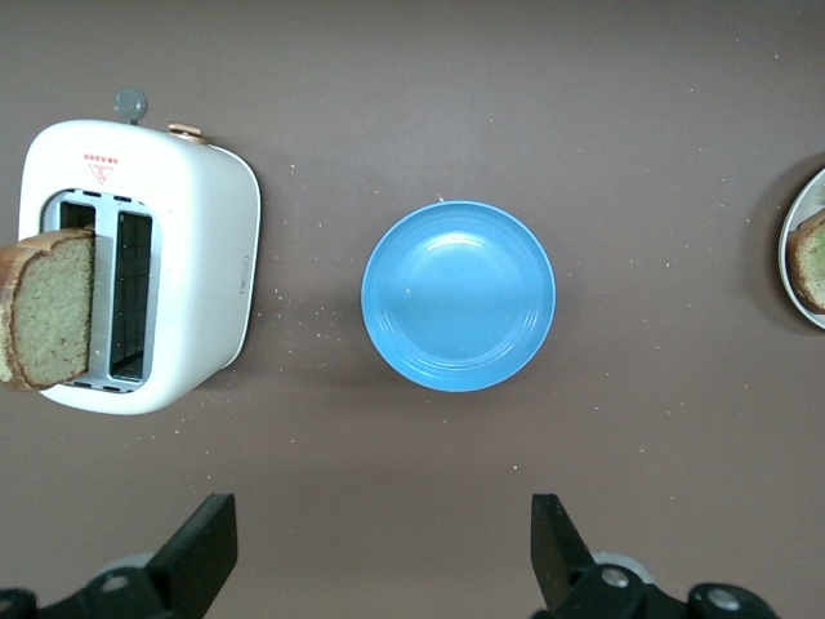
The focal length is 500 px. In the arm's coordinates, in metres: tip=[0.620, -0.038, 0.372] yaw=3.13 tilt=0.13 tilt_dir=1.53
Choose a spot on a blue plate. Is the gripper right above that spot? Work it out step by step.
Blue plate: at (459, 284)
Where the gripper would land: (408, 297)
Offset right in the image ≈ 0.054 m
Offset up in the image ≈ 0.014 m
Image right, in the arm's axes = (cos(yaw), sin(yaw)) = (cos(3.13), sin(3.13)) = (-1.000, 0.012)
Image up, in the arm's axes = (-sin(yaw), cos(yaw)) = (-0.012, -1.000)
Move = offset right · image right + offset up · image up = 0.054 · (-1.000, 0.012) + 0.014 · (-0.012, -1.000) = (-0.054, -0.013) m
Goal = tip + move = (0.620, -0.038) + (-0.054, -0.013) = (0.566, -0.051) m
Length of the move = √((-0.054)² + (-0.013)²) = 0.056 m
Lined up (within 0.02 m)? 0.056 ≥ 0.02, so no
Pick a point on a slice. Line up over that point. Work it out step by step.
Slice: at (47, 271)
Where the gripper would land: (408, 297)
Offset right in the image ≈ -0.231 m
Offset up in the image ≈ 0.057 m
Image right, in the arm's axes = (cos(yaw), sin(yaw)) = (cos(3.13), sin(3.13)) = (-1.000, 0.012)
Image up, in the arm's axes = (-sin(yaw), cos(yaw)) = (-0.012, -1.000)
Move = offset right · image right + offset up · image up = -0.231 · (-1.000, 0.012) + 0.057 · (-0.012, -1.000) = (0.230, -0.060) m
Goal = tip + move = (0.620, -0.038) + (0.230, -0.060) = (0.850, -0.098) m
Length of the move = √(0.230² + (-0.060)²) = 0.238 m
Lined up before the move (within 0.02 m)? 0.238 ≥ 0.02, so no
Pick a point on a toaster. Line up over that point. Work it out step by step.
Toaster: at (170, 200)
Where the gripper would land: (408, 297)
Offset right in the image ≈ -0.166 m
Offset up in the image ≈ 0.102 m
Image right, in the arm's axes = (cos(yaw), sin(yaw)) = (cos(3.13), sin(3.13)) = (-1.000, 0.012)
Image up, in the arm's axes = (-sin(yaw), cos(yaw)) = (-0.012, -1.000)
Move = offset right · image right + offset up · image up = -0.166 · (-1.000, 0.012) + 0.102 · (-0.012, -1.000) = (0.165, -0.104) m
Goal = tip + move = (0.620, -0.038) + (0.165, -0.104) = (0.785, -0.142) m
Length of the move = √(0.165² + (-0.104)²) = 0.195 m
Lined up before the move (within 0.02 m)? 0.195 ≥ 0.02, so no
